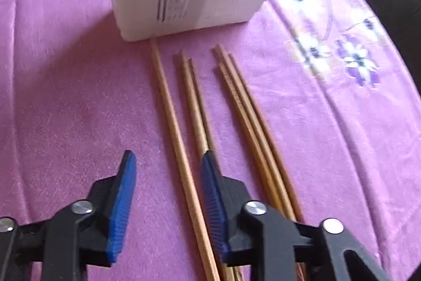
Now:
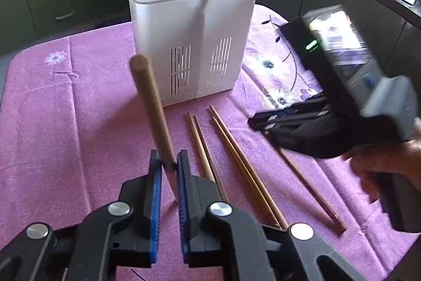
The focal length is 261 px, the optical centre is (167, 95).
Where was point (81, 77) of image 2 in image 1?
out of view
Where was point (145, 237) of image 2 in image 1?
on the gripper
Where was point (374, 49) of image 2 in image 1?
[395, 5]
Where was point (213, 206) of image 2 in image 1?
on the gripper
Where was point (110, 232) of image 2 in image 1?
on the gripper
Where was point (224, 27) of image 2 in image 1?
out of view
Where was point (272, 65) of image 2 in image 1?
out of view
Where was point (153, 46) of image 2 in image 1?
out of view
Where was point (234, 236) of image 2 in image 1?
on the gripper
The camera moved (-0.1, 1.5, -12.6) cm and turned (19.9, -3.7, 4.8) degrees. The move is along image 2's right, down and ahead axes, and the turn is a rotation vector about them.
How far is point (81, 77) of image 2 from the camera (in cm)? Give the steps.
Match in image 1: out of view, so can't triangulate
Depth by eye ≈ 40.2 cm
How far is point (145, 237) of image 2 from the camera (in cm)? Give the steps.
Match in image 1: it moves with the camera, so can't triangulate
Depth by eye ≈ 6.8 cm
